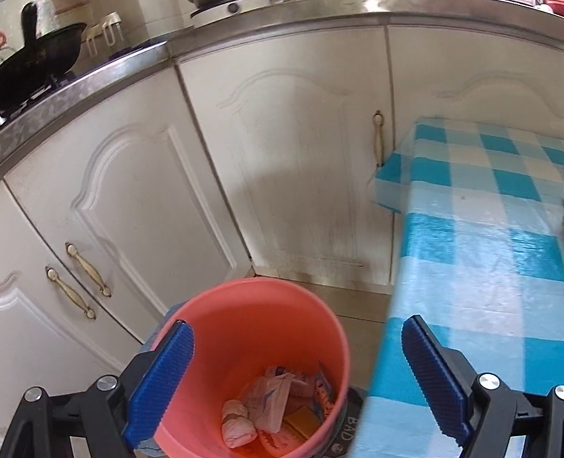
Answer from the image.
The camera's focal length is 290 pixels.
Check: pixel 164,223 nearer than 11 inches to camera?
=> No
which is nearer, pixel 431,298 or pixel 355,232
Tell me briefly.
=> Should be pixel 431,298.
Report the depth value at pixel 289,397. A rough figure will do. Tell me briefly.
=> Pixel 289,397 sits about 16 inches away.
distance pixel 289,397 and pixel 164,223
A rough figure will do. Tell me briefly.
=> Close to 16 inches.
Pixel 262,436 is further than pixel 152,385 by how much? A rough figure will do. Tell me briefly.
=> Roughly 11 inches.
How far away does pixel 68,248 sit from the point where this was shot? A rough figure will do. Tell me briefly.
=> I'd estimate 15 inches.
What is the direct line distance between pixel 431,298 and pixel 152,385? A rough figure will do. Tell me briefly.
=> About 7 inches apart.
